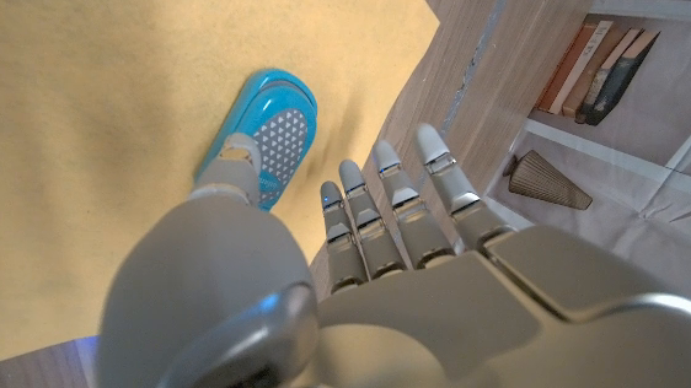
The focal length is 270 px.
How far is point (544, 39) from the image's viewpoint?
1.307 ft

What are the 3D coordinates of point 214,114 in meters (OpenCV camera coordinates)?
(-0.080, -0.044, 0.163)

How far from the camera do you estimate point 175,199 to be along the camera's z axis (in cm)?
17.2

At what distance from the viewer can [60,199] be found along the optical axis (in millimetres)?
134

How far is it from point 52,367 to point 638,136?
681 millimetres

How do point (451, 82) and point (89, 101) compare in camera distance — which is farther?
point (451, 82)

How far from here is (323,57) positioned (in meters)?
0.193

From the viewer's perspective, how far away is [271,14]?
15.8cm

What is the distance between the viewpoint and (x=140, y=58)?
12.9cm

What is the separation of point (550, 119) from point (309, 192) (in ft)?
1.508

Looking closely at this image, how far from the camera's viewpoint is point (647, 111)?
40.1 cm

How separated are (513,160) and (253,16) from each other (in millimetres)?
528

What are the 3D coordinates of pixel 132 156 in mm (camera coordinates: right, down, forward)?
(-118, -19, 146)

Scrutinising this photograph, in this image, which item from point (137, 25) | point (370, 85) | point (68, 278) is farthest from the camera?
point (370, 85)

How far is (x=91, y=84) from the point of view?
0.401 feet

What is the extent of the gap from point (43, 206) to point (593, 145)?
24.63 inches

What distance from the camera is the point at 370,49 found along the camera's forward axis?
0.707 feet

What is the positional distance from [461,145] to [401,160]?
136 mm

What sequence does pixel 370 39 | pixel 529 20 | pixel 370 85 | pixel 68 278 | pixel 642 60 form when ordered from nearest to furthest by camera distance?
pixel 68 278, pixel 370 39, pixel 370 85, pixel 529 20, pixel 642 60

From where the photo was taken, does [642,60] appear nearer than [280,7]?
No

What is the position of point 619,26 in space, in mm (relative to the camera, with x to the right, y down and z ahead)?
(388, -218, 417)

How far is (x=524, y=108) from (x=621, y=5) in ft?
0.521
